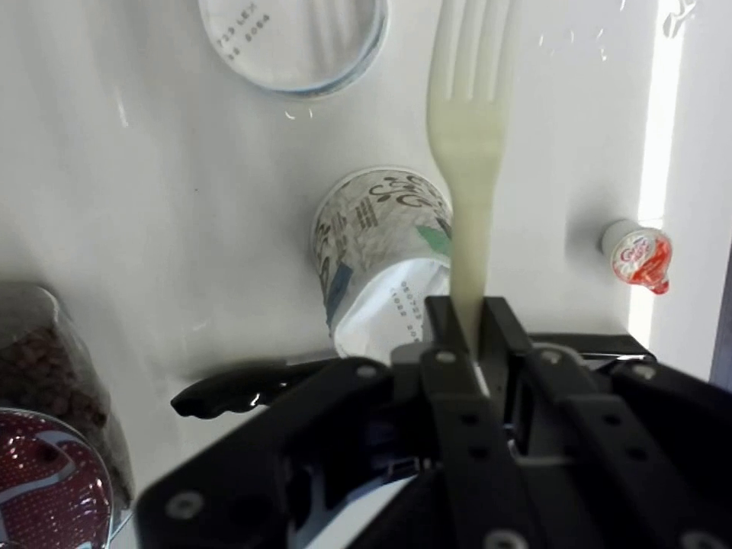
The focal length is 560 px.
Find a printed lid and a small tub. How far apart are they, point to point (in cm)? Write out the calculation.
Printed lid: at (642, 260), depth ≈ 31.7 cm
Small tub: at (618, 239), depth ≈ 32.1 cm
Gap across the image ≈ 1.7 cm
Depth gap = 32.1 - 31.7 = 0.4 cm
Straight-line distance = sqrt(gap across the image^2 + depth gap^2) = sqrt(1.7^2 + 0.4^2) = 1.7 cm
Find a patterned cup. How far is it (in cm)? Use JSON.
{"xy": [377, 244], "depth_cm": 24.5}
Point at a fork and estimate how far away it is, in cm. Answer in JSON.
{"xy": [468, 152], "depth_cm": 16.4}
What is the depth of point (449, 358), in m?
0.126
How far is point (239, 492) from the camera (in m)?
0.087
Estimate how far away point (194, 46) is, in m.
0.291
